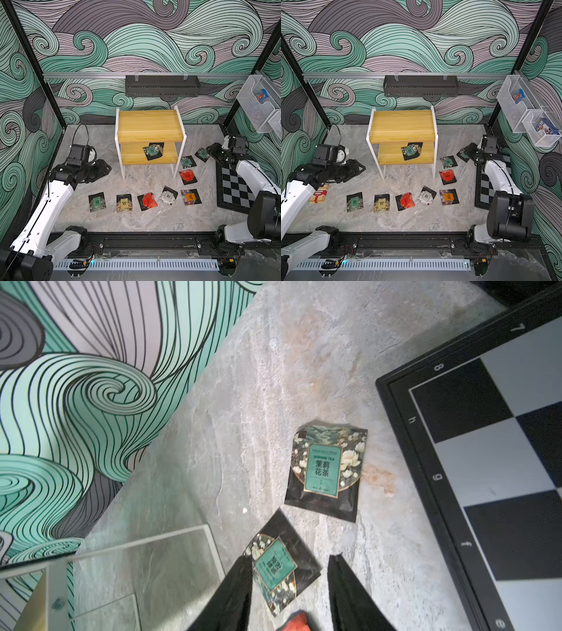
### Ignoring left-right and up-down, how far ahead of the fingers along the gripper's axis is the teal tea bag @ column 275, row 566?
About 0.086 meters along the axis.

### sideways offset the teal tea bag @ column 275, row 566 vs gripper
0.013 meters to the left, roughly.

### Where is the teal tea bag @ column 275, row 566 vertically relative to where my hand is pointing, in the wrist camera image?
Go 0.123 meters down.

